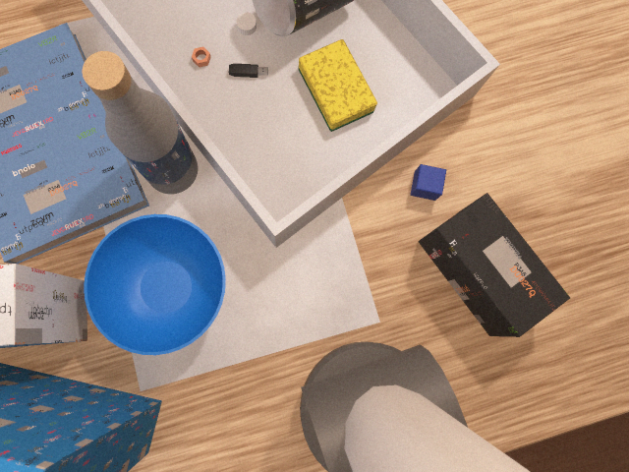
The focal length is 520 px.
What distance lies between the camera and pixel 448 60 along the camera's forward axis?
0.609 metres

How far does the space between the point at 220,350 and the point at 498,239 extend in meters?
0.311

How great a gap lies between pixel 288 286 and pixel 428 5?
344 millimetres

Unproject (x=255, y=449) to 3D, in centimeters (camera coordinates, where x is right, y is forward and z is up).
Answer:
(-6.3, 54.4, -22.5)

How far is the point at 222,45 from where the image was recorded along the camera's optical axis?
2.033ft

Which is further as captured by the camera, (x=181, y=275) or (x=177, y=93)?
(x=177, y=93)

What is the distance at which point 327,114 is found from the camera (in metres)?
0.585

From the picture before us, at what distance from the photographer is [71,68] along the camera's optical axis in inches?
22.84

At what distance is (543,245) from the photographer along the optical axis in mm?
602

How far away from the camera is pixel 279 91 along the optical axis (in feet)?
2.011

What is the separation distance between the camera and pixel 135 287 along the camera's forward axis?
561mm

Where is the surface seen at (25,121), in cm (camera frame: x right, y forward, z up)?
(-32.3, 56.6, 12.8)

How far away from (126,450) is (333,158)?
368 millimetres

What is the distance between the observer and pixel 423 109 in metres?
0.619

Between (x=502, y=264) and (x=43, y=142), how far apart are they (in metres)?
0.504
